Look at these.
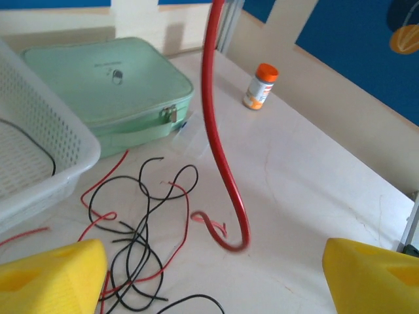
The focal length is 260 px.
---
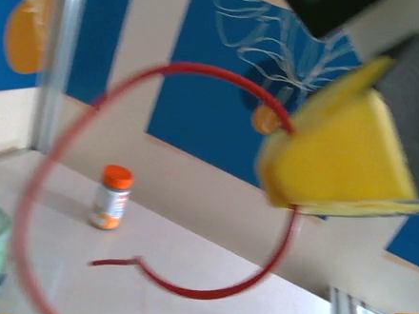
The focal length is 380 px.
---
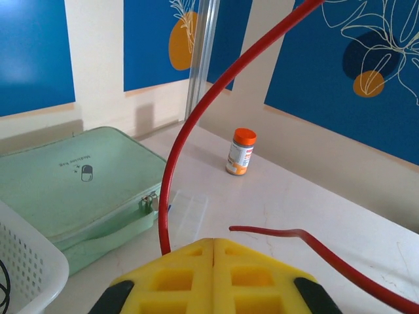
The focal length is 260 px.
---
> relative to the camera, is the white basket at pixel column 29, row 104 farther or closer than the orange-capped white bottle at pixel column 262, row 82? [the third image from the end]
closer
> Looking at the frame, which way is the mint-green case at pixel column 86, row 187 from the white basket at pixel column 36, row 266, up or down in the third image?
up
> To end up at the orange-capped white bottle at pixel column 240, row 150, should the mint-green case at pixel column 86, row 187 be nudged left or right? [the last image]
right
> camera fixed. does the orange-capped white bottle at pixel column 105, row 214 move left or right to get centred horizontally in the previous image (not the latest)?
right
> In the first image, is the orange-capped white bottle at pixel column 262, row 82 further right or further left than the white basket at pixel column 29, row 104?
right
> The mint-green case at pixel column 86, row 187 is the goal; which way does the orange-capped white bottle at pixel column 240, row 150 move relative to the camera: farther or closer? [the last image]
closer
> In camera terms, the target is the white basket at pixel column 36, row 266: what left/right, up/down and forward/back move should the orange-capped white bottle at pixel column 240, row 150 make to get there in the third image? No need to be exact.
left by 265 mm, then down by 138 mm, then back by 313 mm
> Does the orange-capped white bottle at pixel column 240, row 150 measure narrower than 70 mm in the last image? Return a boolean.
true
